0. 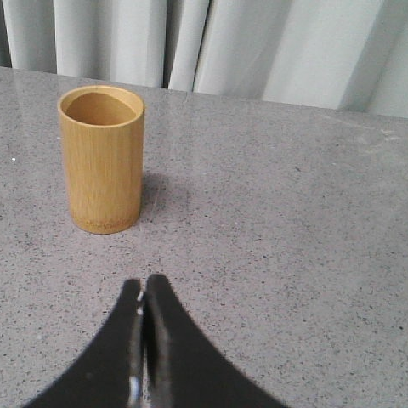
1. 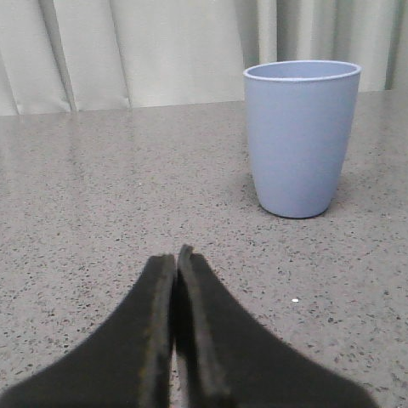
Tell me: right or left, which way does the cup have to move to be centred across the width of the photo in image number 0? right
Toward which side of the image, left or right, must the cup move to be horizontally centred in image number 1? left
